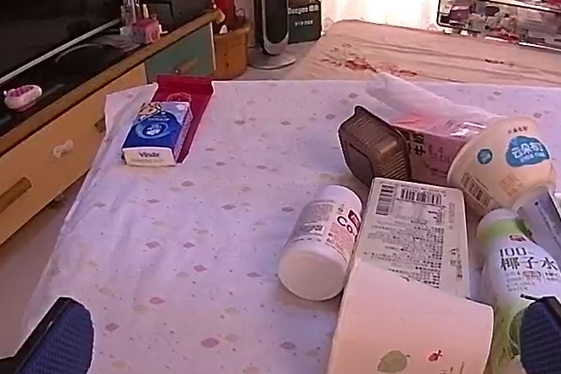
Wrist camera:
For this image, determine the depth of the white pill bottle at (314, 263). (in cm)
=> 33.4
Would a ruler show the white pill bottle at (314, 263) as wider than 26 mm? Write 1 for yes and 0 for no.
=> 1
